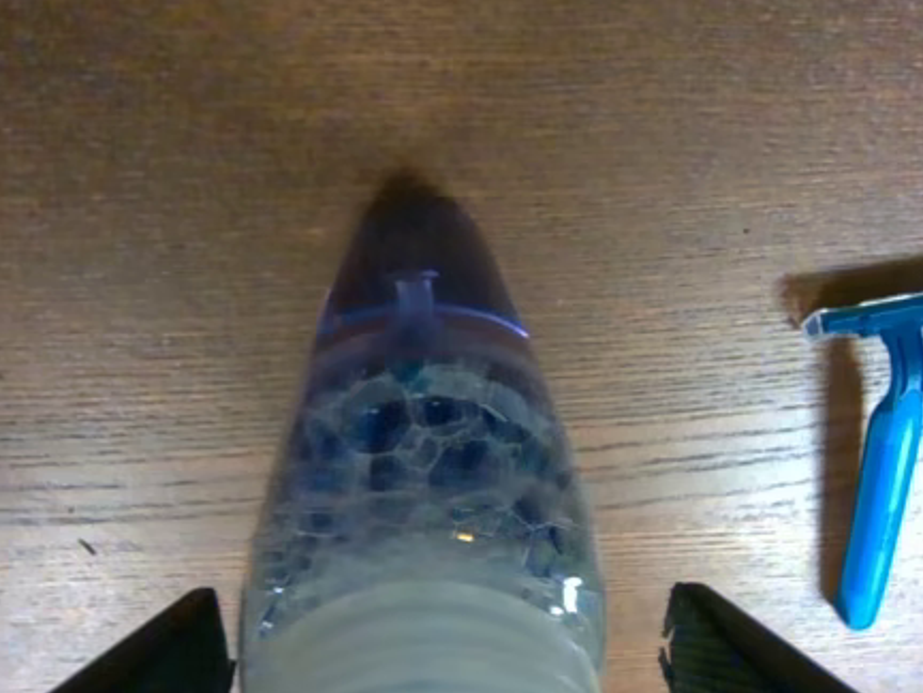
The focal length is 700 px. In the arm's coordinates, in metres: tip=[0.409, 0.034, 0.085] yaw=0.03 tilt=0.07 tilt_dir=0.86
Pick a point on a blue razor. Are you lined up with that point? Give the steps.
Blue razor: pixel (896, 315)
Spot straight below the gripper: (436, 360)
Error right in the image: about 0.116 m
Error up in the image: about 0.016 m
Image right, in the arm's axes = (cos(yaw), sin(yaw)) = (cos(0.03), sin(0.03)) = (1.000, 0.030)
Image up, in the arm's axes = (-sin(yaw), cos(yaw)) = (-0.030, 1.000)
Move = error right * image right + error up * image up = 0.116 * (1.000, 0.030) + 0.016 * (-0.030, 1.000) = (0.116, 0.019) m
New position = tip + move = (0.409, 0.034) + (0.116, 0.019) = (0.525, 0.053) m
Distance to move = sqrt(0.116^2 + 0.019^2) = 0.118 m
Lined up (within 0.02 m)? 0.118 >= 0.02, so no
